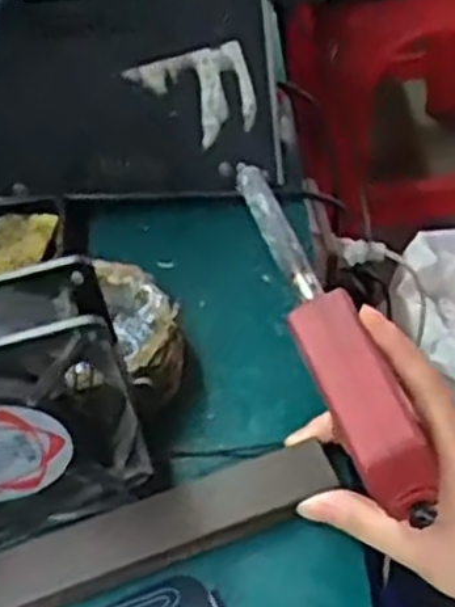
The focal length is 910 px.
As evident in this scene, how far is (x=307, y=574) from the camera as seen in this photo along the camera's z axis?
389 millimetres

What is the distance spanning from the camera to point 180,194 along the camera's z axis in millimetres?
557

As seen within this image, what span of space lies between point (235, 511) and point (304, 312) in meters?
0.101

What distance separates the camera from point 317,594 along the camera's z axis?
0.383 m

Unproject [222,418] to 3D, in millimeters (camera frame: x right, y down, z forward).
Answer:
(-3, 58, 457)

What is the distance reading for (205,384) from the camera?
47.2 cm

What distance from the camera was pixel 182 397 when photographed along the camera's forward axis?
462mm

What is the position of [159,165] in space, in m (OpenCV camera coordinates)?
(-0.039, -0.078, 0.546)

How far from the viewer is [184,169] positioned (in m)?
0.548

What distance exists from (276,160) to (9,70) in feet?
0.501

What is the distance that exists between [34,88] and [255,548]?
0.892 feet

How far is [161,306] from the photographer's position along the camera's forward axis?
46.2cm

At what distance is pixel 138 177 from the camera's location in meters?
0.552

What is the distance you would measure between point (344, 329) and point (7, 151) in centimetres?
26.4

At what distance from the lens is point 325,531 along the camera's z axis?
1.318ft

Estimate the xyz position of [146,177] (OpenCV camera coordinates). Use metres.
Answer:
(-0.047, -0.072, 0.552)

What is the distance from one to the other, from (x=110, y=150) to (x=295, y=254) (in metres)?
0.183

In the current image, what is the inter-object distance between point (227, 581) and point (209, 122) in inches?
10.18
